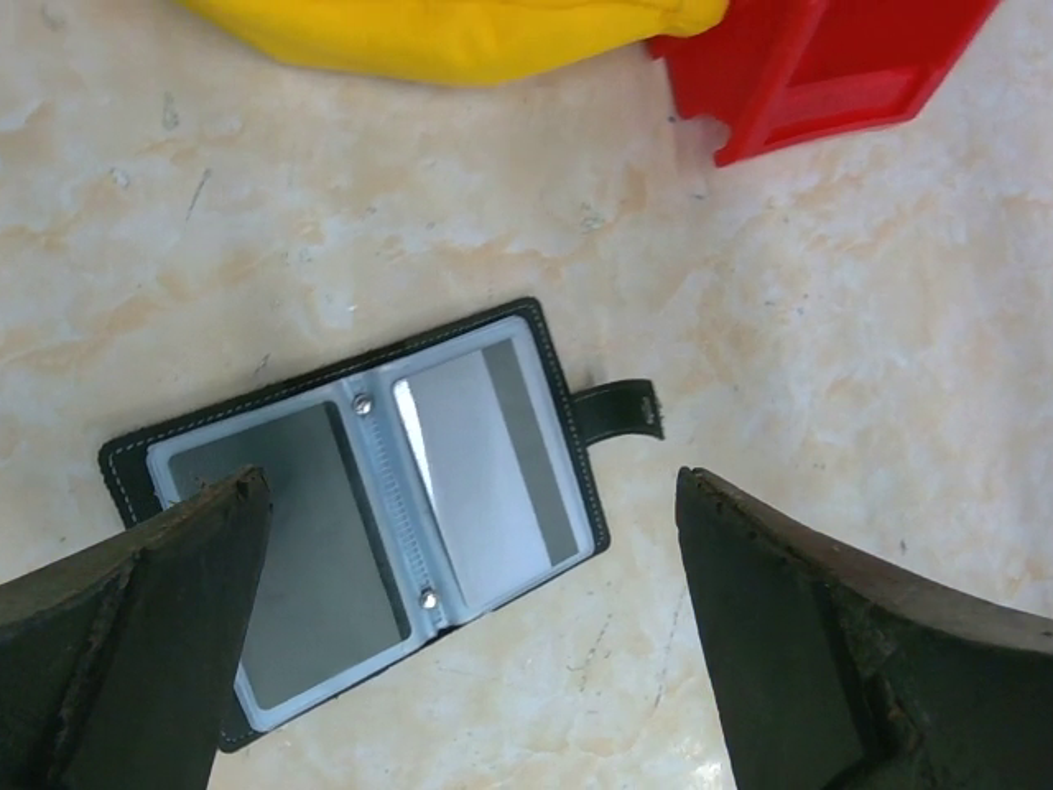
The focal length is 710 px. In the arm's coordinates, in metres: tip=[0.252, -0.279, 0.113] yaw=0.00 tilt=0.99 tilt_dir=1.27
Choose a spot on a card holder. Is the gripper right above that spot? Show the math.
Card holder: at (305, 494)
Spot straight below the gripper: (357, 467)
Gap right in the picture ~ -0.017 m
Gap up in the picture ~ -0.008 m
Picture right, in the arm's axes = (cos(yaw), sin(yaw)) = (cos(0.00), sin(0.00)) = (1.000, 0.000)
Picture up, in the arm's axes = (-sin(yaw), cos(yaw)) = (0.000, 1.000)
Move = gap right * picture right + gap up * picture up = -0.017 * (1.000, 0.000) + (-0.008) * (0.000, 1.000) = (-0.017, -0.008) m
Goal = tip + move = (0.252, -0.279) + (-0.017, -0.008) = (0.235, -0.287) m
Length of the move = sqrt((-0.017)**2 + (-0.008)**2) = 0.019 m
Lined up (within 0.02 m)? 0.019 < 0.02, so yes
